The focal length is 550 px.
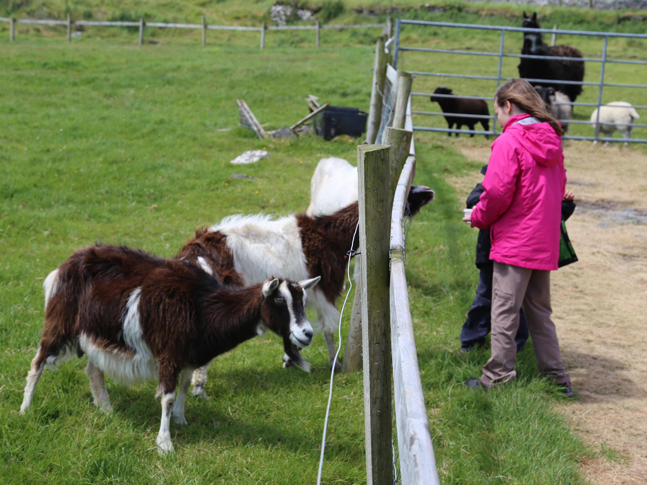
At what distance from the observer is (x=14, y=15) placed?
31.7 m

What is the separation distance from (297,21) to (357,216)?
1356 inches

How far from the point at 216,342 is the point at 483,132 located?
30.7 feet

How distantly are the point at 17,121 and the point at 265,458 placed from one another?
11243mm

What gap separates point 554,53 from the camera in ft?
50.5

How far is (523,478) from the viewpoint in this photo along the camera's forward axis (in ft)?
9.80

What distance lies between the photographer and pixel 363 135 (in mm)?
11762

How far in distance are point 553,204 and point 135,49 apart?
22.9m

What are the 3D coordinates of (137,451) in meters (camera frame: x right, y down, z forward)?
(-1.10, 1.24, 3.27)

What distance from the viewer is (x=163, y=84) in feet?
53.0

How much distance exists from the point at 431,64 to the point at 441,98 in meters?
8.27

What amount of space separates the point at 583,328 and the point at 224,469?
3.67 m

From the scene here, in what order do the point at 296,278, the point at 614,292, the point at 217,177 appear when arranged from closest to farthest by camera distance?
1. the point at 296,278
2. the point at 614,292
3. the point at 217,177

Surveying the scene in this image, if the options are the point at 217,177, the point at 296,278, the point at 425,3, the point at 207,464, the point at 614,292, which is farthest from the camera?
the point at 425,3

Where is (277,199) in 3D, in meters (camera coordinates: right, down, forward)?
(-0.69, -0.64, 8.19)

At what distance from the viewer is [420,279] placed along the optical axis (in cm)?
606

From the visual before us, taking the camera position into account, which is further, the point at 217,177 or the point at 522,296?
the point at 217,177

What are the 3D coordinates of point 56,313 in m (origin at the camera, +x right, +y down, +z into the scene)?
(-1.78, 0.47, 3.68)

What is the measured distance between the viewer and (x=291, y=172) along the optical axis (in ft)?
31.6

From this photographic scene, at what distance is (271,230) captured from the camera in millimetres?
4717

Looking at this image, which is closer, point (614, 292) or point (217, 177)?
point (614, 292)

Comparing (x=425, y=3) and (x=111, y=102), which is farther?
(x=425, y=3)

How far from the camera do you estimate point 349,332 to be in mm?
4112
